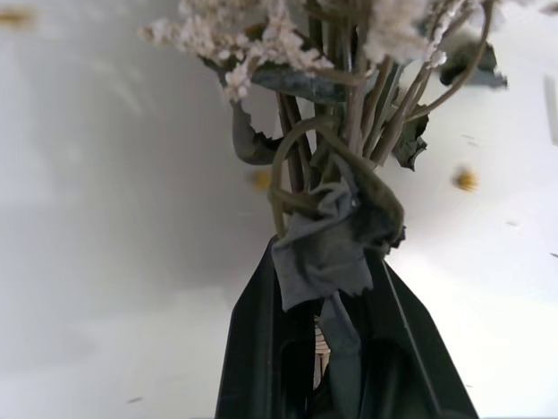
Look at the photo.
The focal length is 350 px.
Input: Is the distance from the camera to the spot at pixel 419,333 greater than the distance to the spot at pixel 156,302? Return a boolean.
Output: False
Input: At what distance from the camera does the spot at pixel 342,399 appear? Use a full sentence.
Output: The distance between the lens and the spot at pixel 342,399 is 6.6cm.
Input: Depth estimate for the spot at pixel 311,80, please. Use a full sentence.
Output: The z-distance from the camera to the spot at pixel 311,80 is 7.2cm.
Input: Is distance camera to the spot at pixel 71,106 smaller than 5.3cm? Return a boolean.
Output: False
